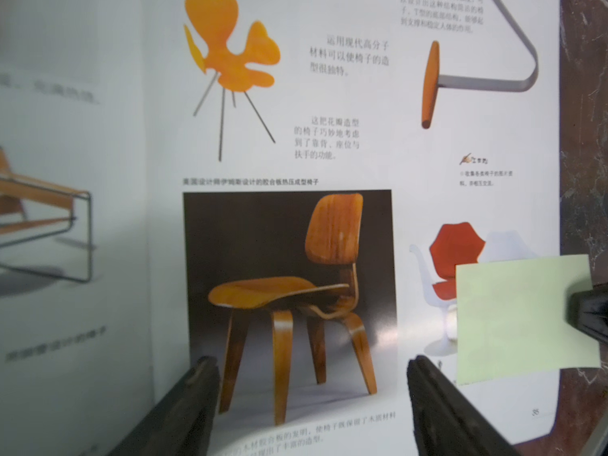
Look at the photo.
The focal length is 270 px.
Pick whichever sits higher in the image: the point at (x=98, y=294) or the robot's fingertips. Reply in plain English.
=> In the image, the point at (x=98, y=294) appears higher than the robot's fingertips.
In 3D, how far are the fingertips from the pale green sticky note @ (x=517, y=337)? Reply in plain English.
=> From the fingertips, the distance to the pale green sticky note @ (x=517, y=337) comes to 11.0 centimetres.
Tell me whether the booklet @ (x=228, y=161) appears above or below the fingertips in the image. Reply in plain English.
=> In the image, the booklet @ (x=228, y=161) is above the fingertips.
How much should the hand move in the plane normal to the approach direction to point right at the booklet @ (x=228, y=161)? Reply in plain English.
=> The in-plane displacement from the gripper axis to the booklet @ (x=228, y=161) amounts to 3.1 centimetres to the left and 5.9 centimetres up.
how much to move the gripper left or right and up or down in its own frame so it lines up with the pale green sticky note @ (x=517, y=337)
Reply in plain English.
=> Aligning the claw with the pale green sticky note @ (x=517, y=337) in the gripper's own frame takes 10.3 centimetres to the right and 2.4 centimetres down.
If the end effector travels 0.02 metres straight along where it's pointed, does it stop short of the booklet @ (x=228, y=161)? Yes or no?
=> Yes.
